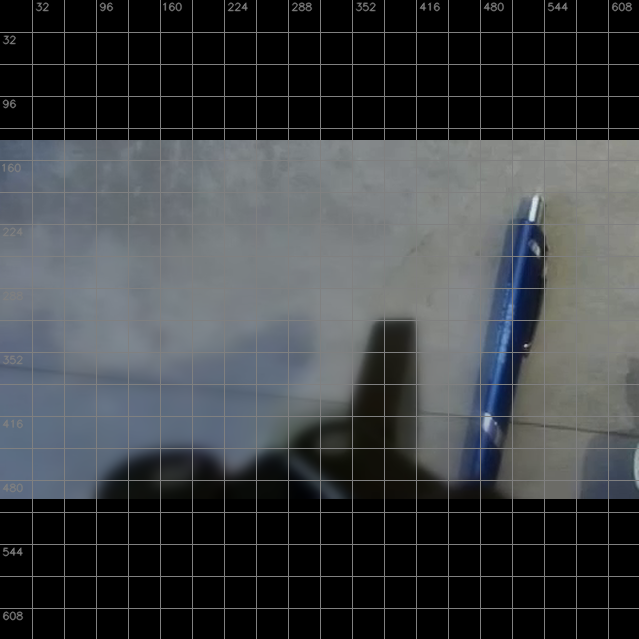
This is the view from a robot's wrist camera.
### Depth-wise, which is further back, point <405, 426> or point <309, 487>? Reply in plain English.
Point <405, 426> is farther.

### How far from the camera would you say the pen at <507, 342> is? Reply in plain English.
It's roughly 33.8 cm from the lens.

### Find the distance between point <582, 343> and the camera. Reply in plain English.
Point <582, 343> sits about 34.7 cm away.

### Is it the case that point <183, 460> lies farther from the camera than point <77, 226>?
no

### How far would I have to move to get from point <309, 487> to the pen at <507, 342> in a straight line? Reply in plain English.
23.8 cm

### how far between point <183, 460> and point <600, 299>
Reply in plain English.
It's about 26.1 cm.

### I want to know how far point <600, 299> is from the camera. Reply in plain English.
Point <600, 299> sits about 34.3 cm away.

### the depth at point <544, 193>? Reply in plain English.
Its depth is about 33.4 cm.

